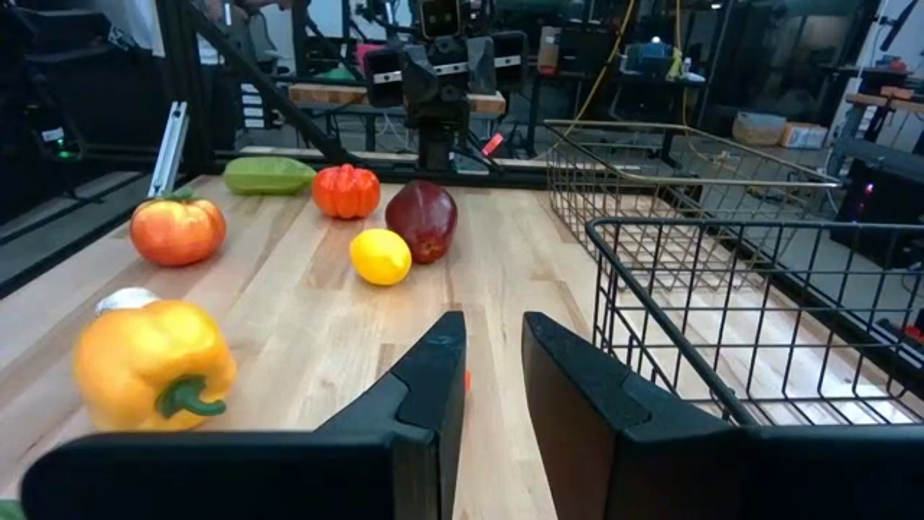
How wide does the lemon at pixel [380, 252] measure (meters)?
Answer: 0.055 m
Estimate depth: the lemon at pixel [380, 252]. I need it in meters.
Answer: 0.426 m
